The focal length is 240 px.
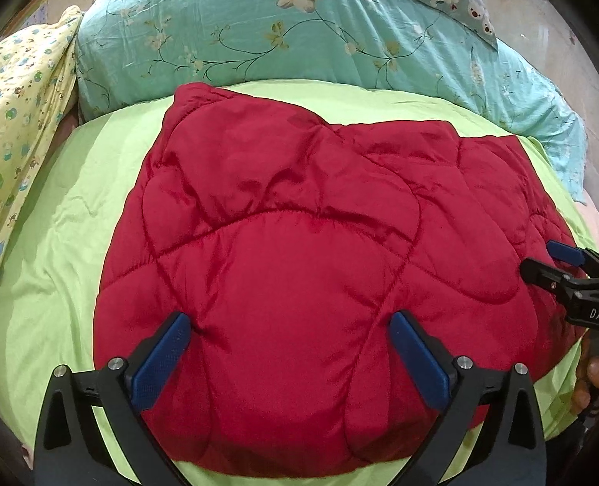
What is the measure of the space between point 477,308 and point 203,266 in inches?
6.07

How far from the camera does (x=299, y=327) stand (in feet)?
0.335

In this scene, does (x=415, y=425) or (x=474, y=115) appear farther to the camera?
(x=474, y=115)

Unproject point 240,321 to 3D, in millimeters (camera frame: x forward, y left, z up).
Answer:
(103, 27, -36)

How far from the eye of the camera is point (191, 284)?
0.112 m

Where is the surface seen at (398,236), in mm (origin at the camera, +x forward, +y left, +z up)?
(129, -57, 4)

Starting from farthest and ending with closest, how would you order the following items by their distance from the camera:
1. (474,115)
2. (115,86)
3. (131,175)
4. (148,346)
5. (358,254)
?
(474,115)
(115,86)
(131,175)
(358,254)
(148,346)

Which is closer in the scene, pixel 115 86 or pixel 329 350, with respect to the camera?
pixel 329 350

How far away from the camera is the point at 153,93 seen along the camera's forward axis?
1.313 feet

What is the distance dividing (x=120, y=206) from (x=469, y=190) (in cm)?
39.4

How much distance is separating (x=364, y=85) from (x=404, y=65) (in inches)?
4.69

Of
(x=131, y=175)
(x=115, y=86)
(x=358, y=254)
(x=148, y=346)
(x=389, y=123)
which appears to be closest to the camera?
(x=148, y=346)

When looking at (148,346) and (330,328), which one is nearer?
(148,346)

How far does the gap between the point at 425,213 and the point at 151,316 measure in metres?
0.174

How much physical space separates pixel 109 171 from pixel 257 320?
385 mm

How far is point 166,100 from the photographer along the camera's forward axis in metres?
0.402

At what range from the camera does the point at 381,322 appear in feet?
0.351

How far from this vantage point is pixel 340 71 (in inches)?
17.03

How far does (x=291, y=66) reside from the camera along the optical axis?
411 millimetres

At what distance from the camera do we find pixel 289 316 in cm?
10.4

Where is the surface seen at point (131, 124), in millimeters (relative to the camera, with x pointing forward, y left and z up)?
(359, 349, 251)

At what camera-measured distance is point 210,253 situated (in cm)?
12.0

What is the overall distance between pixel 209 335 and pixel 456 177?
0.214m
